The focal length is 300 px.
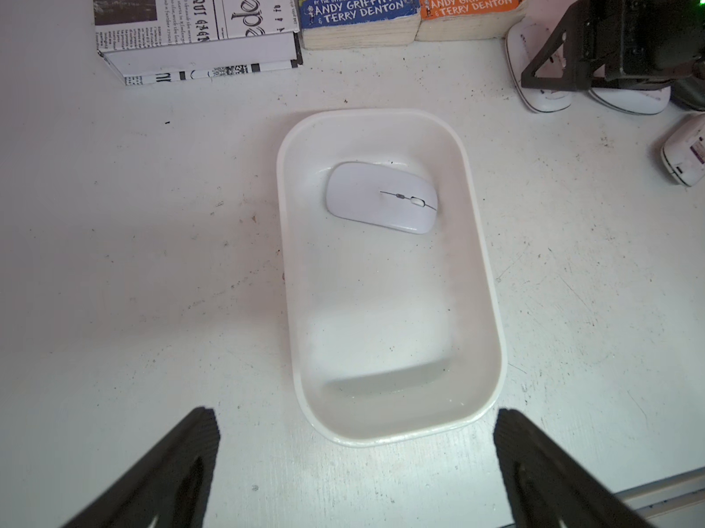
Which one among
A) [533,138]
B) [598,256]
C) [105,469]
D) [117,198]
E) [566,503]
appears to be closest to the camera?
[566,503]

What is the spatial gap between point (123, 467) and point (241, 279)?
0.545ft

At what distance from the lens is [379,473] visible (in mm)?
260

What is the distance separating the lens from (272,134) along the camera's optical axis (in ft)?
1.022

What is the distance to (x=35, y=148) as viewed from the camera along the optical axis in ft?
0.958

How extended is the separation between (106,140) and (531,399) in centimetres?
47.7

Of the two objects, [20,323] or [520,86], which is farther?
[520,86]

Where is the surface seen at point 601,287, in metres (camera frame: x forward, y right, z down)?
(0.308, 0.270, 0.023)

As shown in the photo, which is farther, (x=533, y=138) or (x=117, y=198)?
(x=533, y=138)

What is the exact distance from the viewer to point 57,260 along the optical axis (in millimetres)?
275

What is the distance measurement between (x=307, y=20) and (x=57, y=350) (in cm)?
37.2

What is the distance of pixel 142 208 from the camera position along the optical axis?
0.947ft

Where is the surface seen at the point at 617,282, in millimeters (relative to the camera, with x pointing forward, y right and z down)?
(310, 291, 19)

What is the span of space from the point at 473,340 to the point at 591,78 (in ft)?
0.838

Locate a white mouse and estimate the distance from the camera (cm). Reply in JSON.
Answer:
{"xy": [383, 198], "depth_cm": 27.8}

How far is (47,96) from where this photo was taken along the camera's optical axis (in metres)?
0.302

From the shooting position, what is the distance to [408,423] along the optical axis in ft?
0.721

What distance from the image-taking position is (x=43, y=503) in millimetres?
242

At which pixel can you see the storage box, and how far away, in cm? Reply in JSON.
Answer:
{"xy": [380, 311], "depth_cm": 28.4}
